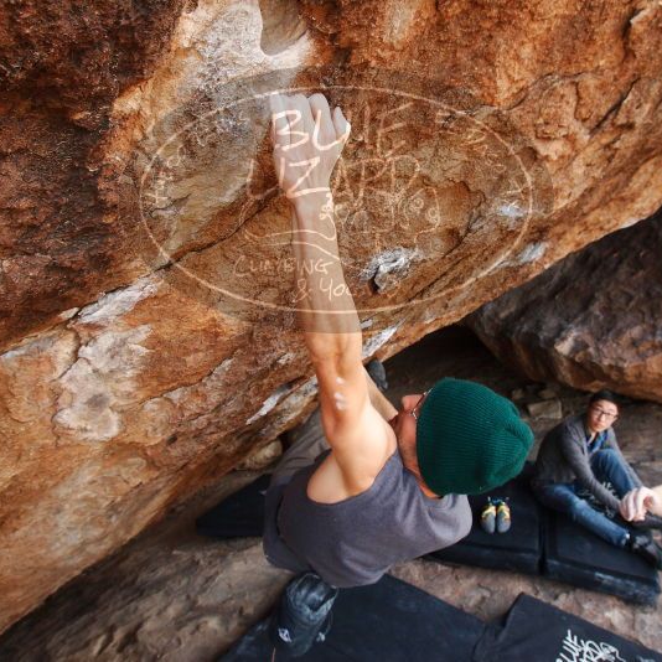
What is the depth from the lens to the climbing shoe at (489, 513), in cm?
345.3
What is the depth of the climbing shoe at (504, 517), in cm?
347.5
